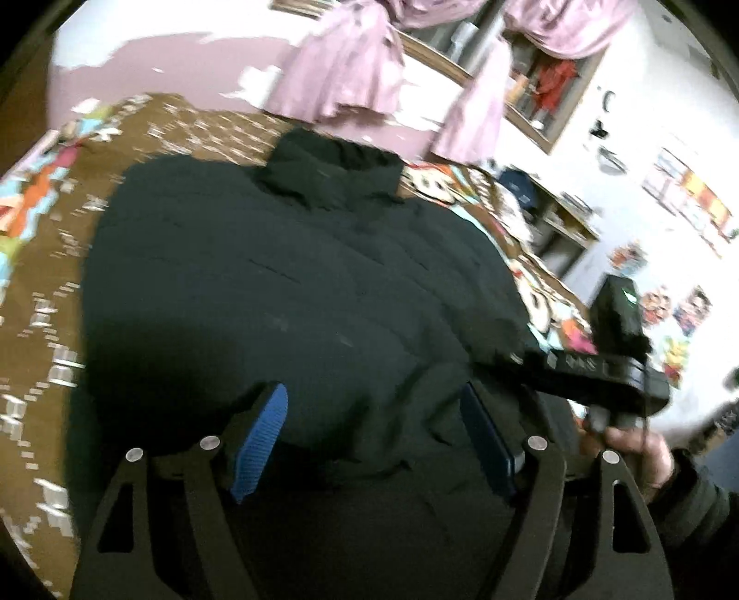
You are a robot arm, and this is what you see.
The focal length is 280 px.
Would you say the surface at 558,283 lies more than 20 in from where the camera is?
yep
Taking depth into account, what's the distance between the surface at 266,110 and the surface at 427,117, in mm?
693 mm or so.
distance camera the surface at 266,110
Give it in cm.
Maybe 75.4 cm.
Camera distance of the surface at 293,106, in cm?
The surface at 293,106 sits about 77.1 cm away.
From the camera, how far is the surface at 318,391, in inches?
Roughly 7.3 in from the viewpoint.
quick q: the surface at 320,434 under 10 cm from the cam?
nope
